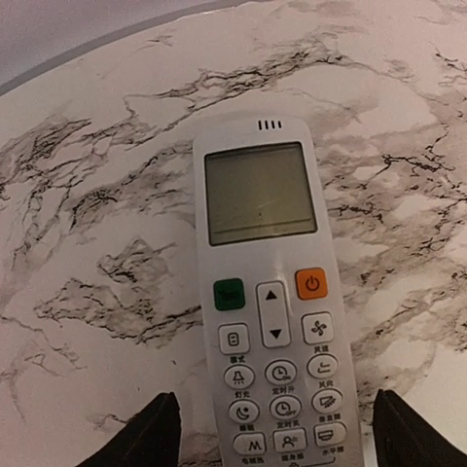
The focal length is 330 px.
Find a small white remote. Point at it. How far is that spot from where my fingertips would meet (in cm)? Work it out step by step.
Where the fingertips would meet: pixel (276, 410), depth ≈ 9.3 cm
Small white remote: pixel (278, 349), depth ≈ 9.8 cm
Forward = object depth − fingertip depth = 9.8 − 9.3 = 0.5 cm
Right of the fingertips ≈ 0.1 cm
Down from the fingertips ≈ -1.9 cm
Total distance = √(forward² + right² + down²) = √(0.5² + 0.1² + (-1.9)²) = 2.0 cm
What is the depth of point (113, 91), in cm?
15.5
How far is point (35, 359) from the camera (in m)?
0.12
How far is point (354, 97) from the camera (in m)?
0.15
